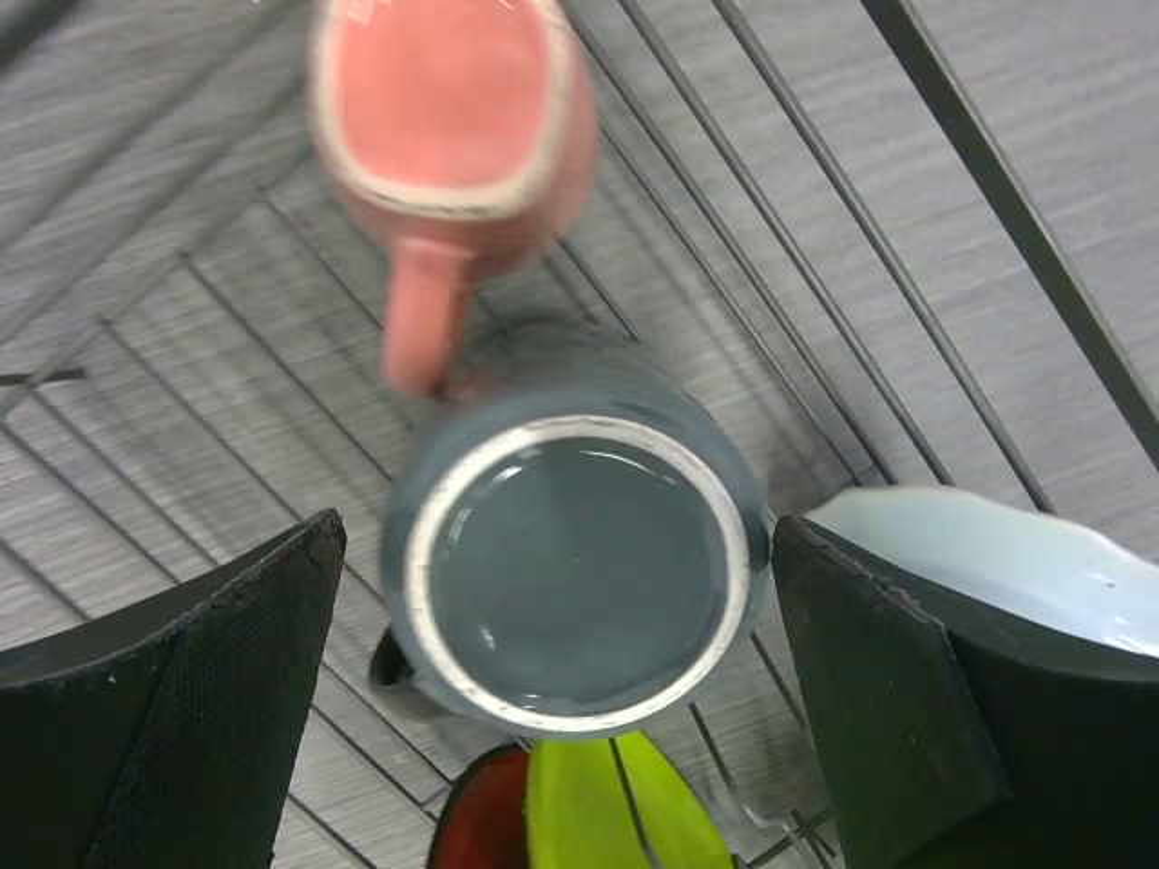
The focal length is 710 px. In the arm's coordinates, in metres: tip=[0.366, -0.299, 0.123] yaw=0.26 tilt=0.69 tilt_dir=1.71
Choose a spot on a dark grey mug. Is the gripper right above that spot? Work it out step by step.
Dark grey mug: pixel (576, 534)
Spot straight below the gripper: (565, 525)
Offset right in the image ≈ 0.001 m
Offset up in the image ≈ 0.000 m
Image right, in the arm's axes = (cos(yaw), sin(yaw)) = (cos(0.26), sin(0.26)) = (0.966, 0.257)
Image up, in the arm's axes = (-sin(yaw), cos(yaw)) = (-0.257, 0.966)
Move = offset right × image right + offset up × image up = 0.001 × (0.966, 0.257) + 0.000 × (-0.257, 0.966) = (0.001, 0.000) m
Goal = tip + move = (0.366, -0.299) + (0.001, 0.000) = (0.367, -0.299) m
Distance to move = √(0.001² + 0.000²) = 0.001 m
Lined up (within 0.02 m)? 0.001 < 0.02, so yes
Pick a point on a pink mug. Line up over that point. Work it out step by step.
Pink mug: pixel (457, 127)
Spot straight below the gripper: (565, 525)
Offset right in the image ≈ -0.020 m
Offset up in the image ≈ 0.075 m
Image right, in the arm's axes = (cos(yaw), sin(yaw)) = (cos(0.26), sin(0.26)) = (0.966, 0.257)
Image up, in the arm's axes = (-sin(yaw), cos(yaw)) = (-0.257, 0.966)
Move = offset right × image right + offset up × image up = -0.020 × (0.966, 0.257) + 0.075 × (-0.257, 0.966) = (-0.039, 0.067) m
Goal = tip + move = (0.366, -0.299) + (-0.039, 0.067) = (0.327, -0.232) m
Distance to move = √((-0.039)² + 0.067²) = 0.078 m
Lined up before the move (within 0.02 m)? 0.078 ≥ 0.02, so no
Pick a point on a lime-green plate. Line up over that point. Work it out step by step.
Lime-green plate: pixel (582, 828)
Spot straight below the gripper: (565, 525)
Offset right in the image ≈ 0.006 m
Offset up in the image ≈ -0.093 m
Image right, in the arm's axes = (cos(yaw), sin(yaw)) = (cos(0.26), sin(0.26)) = (0.966, 0.257)
Image up, in the arm's axes = (-sin(yaw), cos(yaw)) = (-0.257, 0.966)
Move = offset right × image right + offset up × image up = 0.006 × (0.966, 0.257) + (-0.093) × (-0.257, 0.966) = (0.030, -0.088) m
Goal = tip + move = (0.366, -0.299) + (0.030, -0.088) = (0.396, -0.387) m
Distance to move = √(0.030² + (-0.088)²) = 0.093 m
Lined up before the move (within 0.02 m)? 0.093 ≥ 0.02, so no
